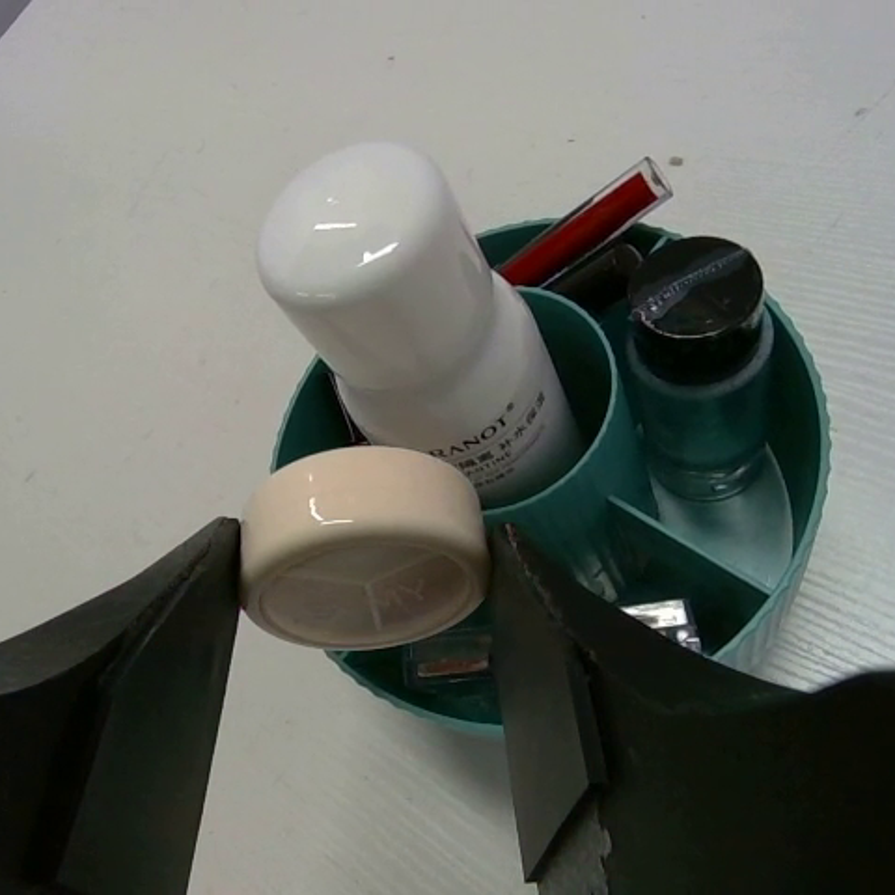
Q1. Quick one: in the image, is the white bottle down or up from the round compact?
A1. up

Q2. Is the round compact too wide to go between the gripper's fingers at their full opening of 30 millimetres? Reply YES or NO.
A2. YES

